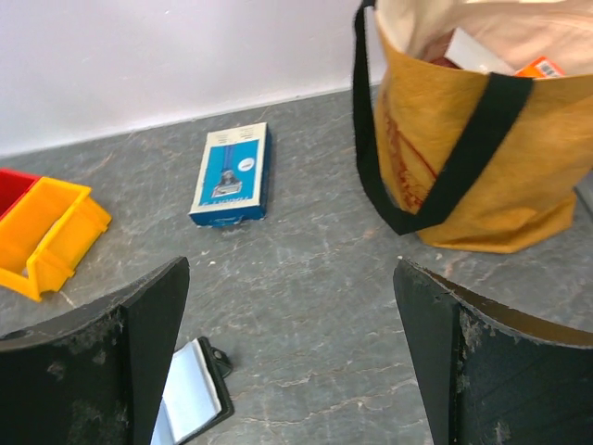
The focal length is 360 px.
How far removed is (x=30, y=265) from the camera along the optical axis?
511mm

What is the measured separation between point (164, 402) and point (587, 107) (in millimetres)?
507

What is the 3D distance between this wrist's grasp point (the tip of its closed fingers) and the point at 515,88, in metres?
0.225

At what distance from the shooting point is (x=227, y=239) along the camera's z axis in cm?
55.5

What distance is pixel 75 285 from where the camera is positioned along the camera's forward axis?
0.569m

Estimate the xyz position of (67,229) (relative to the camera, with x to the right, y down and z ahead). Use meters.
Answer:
(-0.350, 0.009, 0.553)

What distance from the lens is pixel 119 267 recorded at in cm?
57.0

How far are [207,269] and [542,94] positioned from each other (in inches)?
17.36

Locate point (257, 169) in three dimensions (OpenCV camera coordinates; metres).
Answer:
(-0.061, -0.088, 0.584)

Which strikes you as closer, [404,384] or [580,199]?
[404,384]

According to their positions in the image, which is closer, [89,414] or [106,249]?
[89,414]

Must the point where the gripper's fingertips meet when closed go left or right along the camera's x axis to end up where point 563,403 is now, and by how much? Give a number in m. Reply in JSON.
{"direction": "right", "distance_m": 0.046}

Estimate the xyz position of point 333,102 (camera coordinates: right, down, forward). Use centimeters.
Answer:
(7.3, -23.1, 68.9)

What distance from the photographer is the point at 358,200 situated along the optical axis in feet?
1.785

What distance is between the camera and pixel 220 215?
21.89 inches

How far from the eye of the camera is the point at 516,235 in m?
0.431

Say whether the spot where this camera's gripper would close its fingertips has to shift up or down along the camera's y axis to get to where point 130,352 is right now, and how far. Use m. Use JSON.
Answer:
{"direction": "down", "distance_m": 0.017}

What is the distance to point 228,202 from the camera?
1.819 ft

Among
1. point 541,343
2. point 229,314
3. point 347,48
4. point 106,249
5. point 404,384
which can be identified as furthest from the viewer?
point 347,48

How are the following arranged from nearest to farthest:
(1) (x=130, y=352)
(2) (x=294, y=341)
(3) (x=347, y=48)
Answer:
(1) (x=130, y=352) < (2) (x=294, y=341) < (3) (x=347, y=48)

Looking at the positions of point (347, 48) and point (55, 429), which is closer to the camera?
point (55, 429)

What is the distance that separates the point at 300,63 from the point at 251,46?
0.318ft

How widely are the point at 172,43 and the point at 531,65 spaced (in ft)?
1.876

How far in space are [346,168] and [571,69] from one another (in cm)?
30.6

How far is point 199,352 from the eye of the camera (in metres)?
0.444

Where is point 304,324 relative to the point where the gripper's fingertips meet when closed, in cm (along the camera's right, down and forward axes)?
(1.4, 10.8, 30.3)

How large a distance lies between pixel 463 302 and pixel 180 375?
1.380ft
